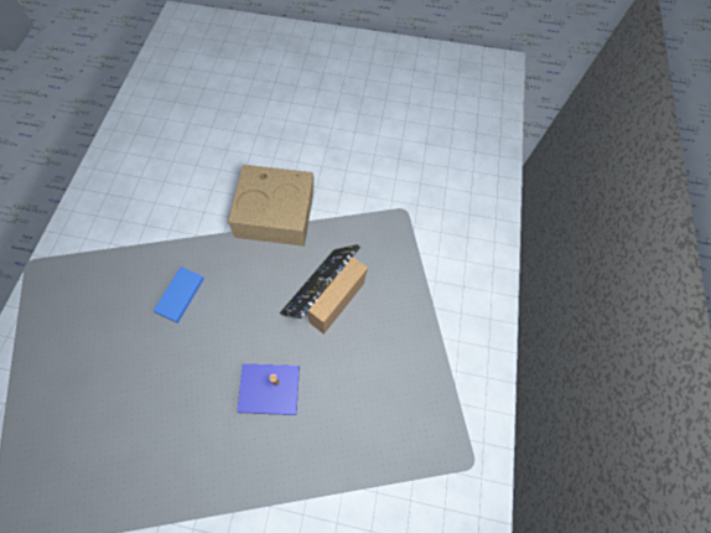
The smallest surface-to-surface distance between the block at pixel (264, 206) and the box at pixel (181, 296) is 3.5 in.
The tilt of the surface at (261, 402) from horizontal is 0°.
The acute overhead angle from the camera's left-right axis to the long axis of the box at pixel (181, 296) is 68°.
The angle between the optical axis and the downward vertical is 23°.
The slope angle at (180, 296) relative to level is 1°.
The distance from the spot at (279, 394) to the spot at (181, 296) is 8.8 in.
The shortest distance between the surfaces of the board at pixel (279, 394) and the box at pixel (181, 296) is 5.1 in.
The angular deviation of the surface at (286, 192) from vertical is 89°.
